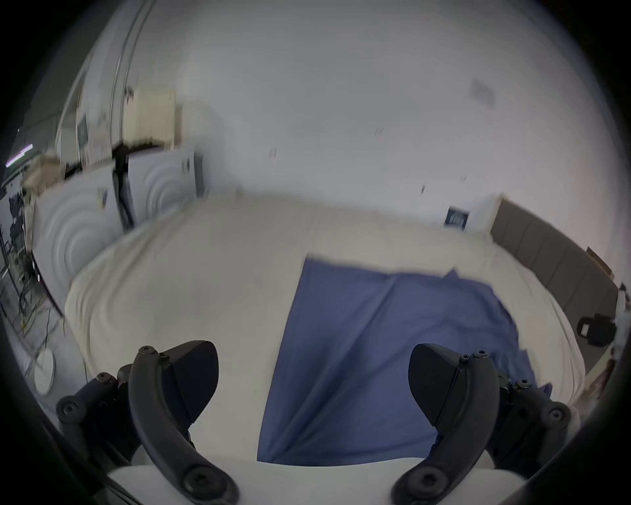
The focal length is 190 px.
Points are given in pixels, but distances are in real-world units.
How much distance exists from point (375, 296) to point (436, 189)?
0.98 m

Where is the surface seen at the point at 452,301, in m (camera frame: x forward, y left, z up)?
(0.416, -0.377, -0.134)

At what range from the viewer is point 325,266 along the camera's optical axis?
1.671 feet

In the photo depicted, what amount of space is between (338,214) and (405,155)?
1.889 feet

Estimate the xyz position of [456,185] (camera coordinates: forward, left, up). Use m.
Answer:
(0.937, -0.912, 0.438)

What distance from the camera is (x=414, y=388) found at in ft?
0.24

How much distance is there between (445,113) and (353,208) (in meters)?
0.87

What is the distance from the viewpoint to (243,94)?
2.950ft

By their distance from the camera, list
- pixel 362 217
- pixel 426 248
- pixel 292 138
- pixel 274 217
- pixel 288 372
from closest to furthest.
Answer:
pixel 288 372, pixel 426 248, pixel 274 217, pixel 362 217, pixel 292 138

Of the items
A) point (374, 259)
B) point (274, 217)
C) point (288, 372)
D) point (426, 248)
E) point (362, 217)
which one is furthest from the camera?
point (362, 217)

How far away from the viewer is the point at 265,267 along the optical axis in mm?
485

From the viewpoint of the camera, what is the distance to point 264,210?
837mm

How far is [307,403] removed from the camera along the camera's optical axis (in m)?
0.22

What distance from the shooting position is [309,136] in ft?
3.27

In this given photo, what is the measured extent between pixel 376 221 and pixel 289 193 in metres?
0.62

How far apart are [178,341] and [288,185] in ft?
3.61

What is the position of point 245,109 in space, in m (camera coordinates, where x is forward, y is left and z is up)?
(0.955, 0.469, 0.964)

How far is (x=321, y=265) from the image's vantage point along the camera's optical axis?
1.685ft

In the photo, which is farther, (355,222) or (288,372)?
(355,222)

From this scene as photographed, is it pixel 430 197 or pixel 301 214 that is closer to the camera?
pixel 301 214

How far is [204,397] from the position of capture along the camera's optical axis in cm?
6.0

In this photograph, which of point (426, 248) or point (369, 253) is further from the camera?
point (426, 248)

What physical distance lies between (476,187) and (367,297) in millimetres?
1190
